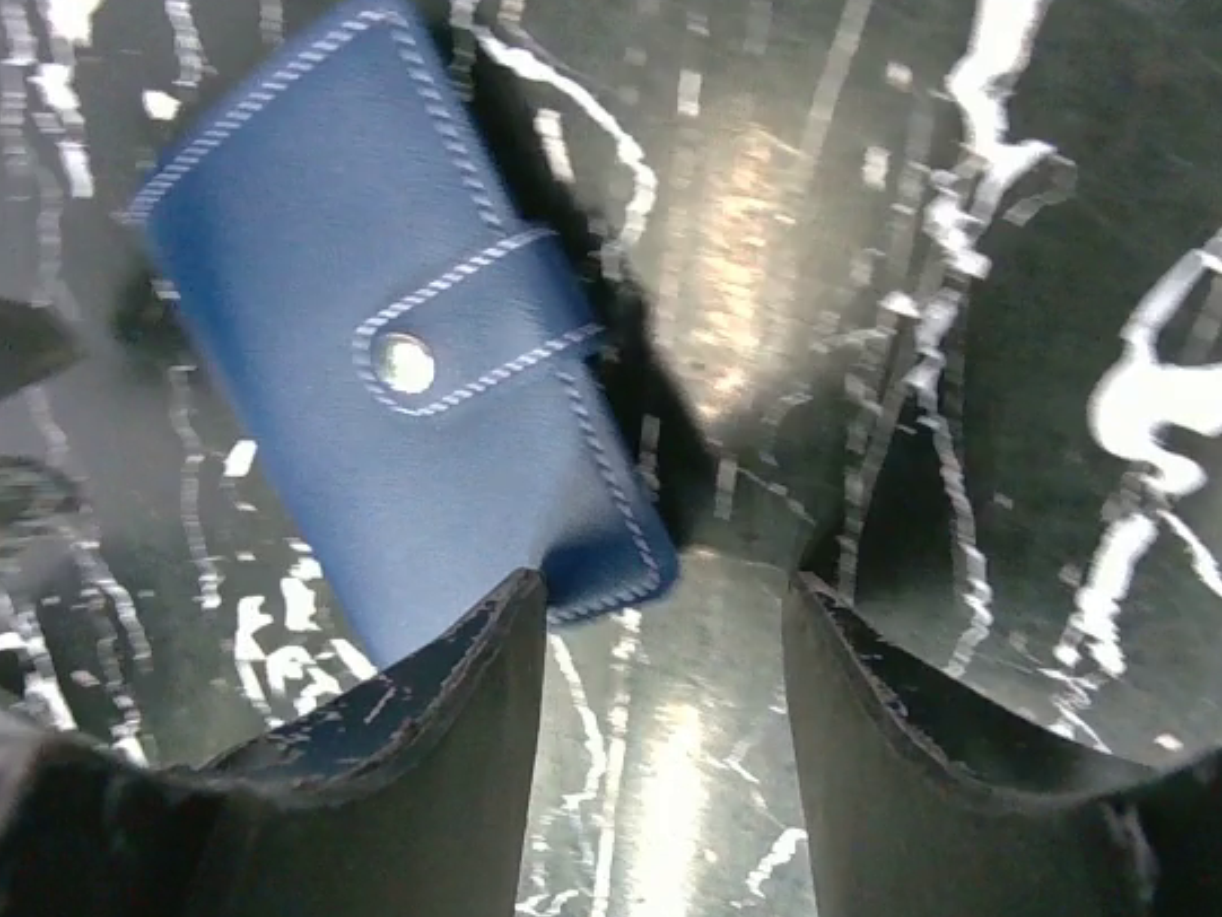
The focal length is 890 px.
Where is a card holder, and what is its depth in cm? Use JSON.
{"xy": [400, 335], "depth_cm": 14.5}
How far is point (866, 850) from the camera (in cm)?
8.1
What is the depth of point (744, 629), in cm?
16.0
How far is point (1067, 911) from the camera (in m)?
0.05
